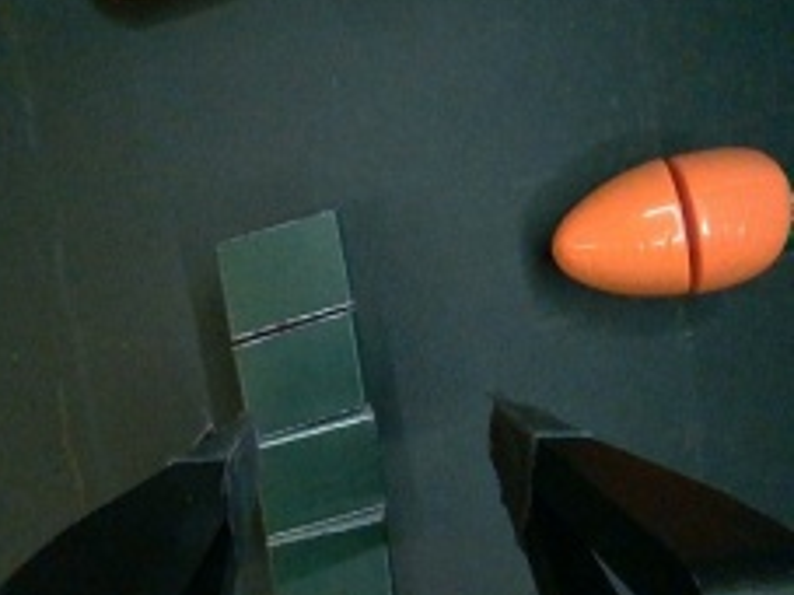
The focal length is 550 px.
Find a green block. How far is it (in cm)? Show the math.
Pixel: (288, 271)
Endpoints: (227, 291), (341, 258)
Apparent span = sqrt((341 - 227)^2 + (291 - 258)^2) = 119 px
Actual span ≈ 3.3 cm
Distance from the camera = focal length * actual span / apparent span = 550 * 3.3 / 119 = 15.3 cm
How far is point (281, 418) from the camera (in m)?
0.159
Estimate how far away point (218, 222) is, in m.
0.192
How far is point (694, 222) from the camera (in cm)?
17.4
